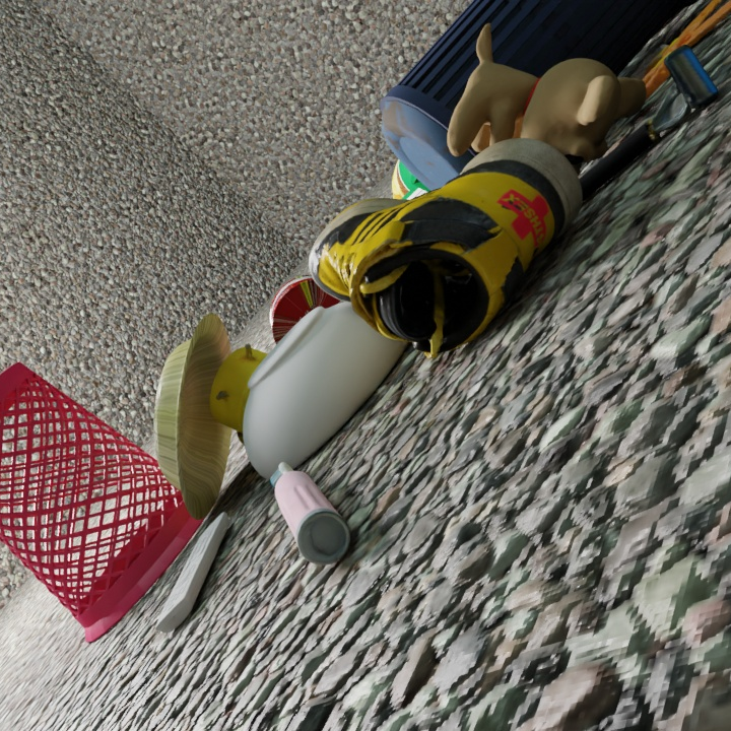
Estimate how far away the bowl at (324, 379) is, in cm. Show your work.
Edges: (371, 327), (248, 458)
Real size across the view ≈ 14.4 cm
Size in pixels = √((371 - 248)² + (458 - 327)²) = 180 px
Focal length ≈ 930 px
Depth = focal length · real size / size in pixels = 930 · 14.4 / 180 = 74.4 cm
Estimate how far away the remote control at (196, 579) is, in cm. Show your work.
Edges: (225, 513), (164, 633)
Real size across the view ≈ 9.7 cm
Size in pixels = √((225 - 164)² + (633 - 513)²) = 135 px
Depth = focal length · real size / size in pixels = 930 · 9.7 / 135 = 66.8 cm
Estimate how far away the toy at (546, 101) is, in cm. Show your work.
Edges: (475, 46), (644, 104)
Real size across the view ≈ 11.8 cm
Size in pixels = √((644 - 475)² + (104 - 46)²) = 179 px
Depth = focal length · real size / size in pixels = 930 · 11.8 / 179 = 61.3 cm
